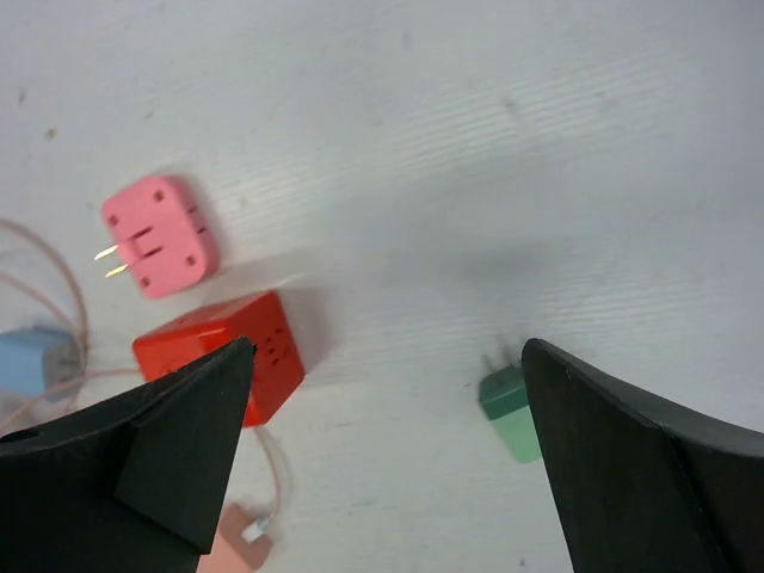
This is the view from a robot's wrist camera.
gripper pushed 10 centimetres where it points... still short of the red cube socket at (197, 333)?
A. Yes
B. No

B

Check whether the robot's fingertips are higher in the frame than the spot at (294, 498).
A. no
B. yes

B

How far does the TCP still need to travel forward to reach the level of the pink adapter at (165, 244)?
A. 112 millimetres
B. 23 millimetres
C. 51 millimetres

A

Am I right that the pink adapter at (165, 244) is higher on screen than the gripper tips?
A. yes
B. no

A

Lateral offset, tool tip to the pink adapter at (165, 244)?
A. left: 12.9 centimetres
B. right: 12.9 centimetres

A

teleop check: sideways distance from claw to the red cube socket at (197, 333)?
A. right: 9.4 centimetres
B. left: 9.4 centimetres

B

